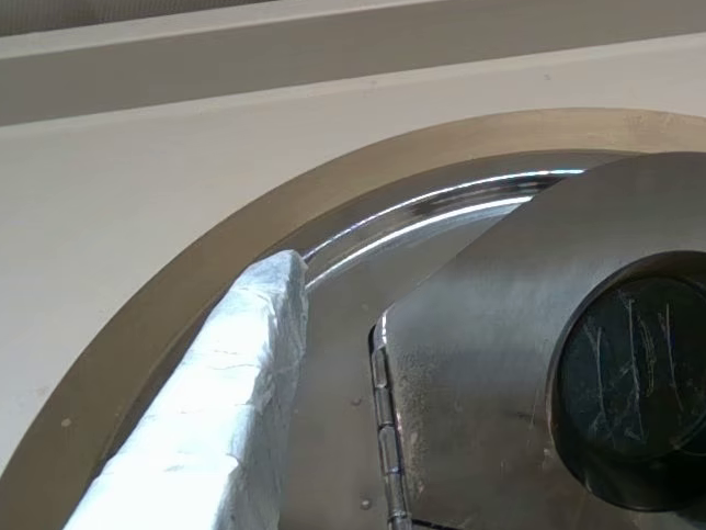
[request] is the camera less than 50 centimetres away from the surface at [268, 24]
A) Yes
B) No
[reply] A
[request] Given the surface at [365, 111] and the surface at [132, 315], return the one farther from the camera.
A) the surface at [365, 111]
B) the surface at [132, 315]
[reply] A
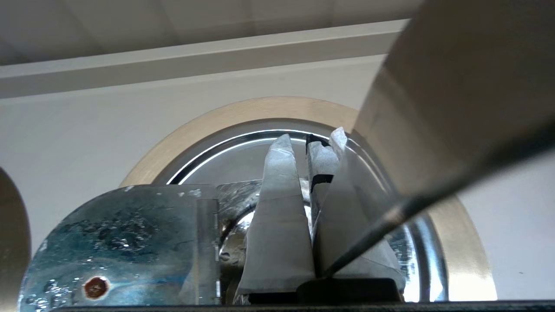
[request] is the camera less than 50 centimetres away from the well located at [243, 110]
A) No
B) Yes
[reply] B
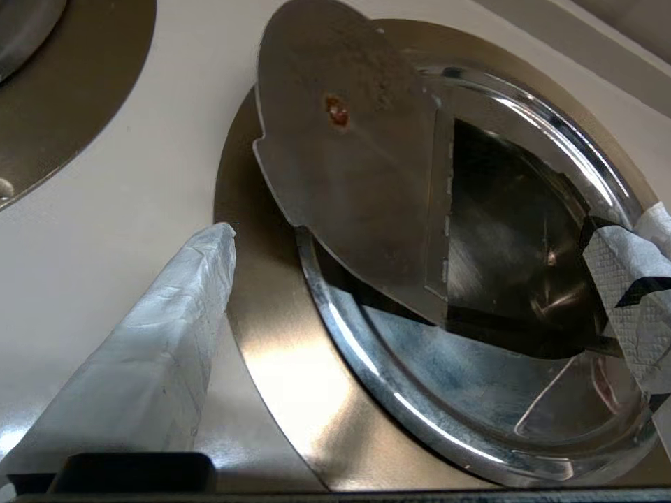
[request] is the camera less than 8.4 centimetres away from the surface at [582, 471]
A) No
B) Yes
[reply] A
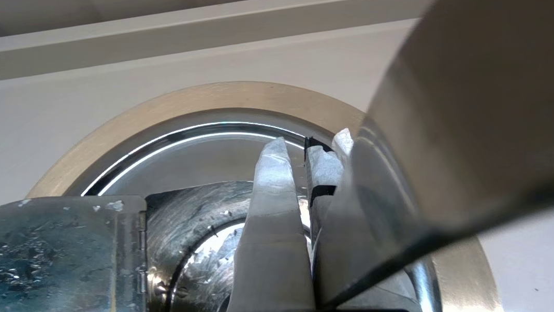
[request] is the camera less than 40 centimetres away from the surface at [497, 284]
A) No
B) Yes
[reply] B
